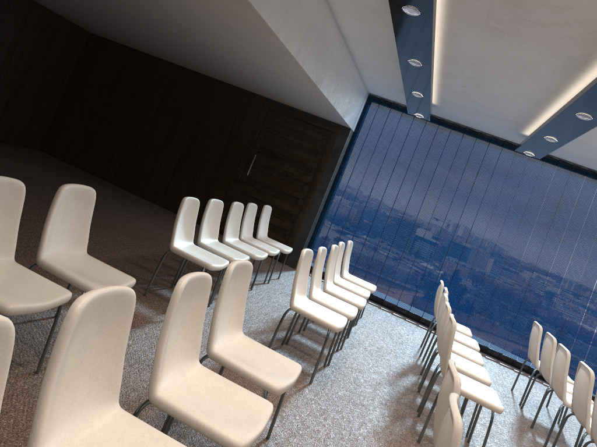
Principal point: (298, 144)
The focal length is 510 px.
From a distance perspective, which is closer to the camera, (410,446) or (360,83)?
(410,446)

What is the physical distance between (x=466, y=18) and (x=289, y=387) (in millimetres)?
3089

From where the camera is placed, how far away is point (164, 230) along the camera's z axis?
7196 millimetres

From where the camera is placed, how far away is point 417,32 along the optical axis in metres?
4.22

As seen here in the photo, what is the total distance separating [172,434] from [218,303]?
69cm

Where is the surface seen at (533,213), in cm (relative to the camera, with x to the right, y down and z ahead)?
(355, 104, 774)

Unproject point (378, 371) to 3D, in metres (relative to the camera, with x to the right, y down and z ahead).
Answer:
(0.76, 2.17, 4.90)

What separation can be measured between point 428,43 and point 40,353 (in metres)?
3.61

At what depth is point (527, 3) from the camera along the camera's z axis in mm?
3526

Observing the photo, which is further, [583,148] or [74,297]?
[583,148]

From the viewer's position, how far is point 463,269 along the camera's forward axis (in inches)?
309

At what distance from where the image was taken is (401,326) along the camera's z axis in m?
7.25

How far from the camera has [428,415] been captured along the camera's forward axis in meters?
3.69

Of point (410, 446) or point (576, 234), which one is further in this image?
point (576, 234)

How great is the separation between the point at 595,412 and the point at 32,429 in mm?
3865

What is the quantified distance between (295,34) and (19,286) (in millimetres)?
3013

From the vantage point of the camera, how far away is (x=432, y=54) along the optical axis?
15.4 ft

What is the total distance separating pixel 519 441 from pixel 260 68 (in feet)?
15.1

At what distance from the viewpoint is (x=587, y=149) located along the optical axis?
21.7 feet

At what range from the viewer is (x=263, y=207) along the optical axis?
6.83 m

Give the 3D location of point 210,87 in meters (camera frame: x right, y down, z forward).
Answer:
(-1.57, -1.03, 9.08)

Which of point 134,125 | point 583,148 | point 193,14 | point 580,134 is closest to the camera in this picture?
point 193,14

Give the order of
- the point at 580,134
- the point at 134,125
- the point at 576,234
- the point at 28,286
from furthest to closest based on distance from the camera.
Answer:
the point at 134,125 → the point at 576,234 → the point at 580,134 → the point at 28,286
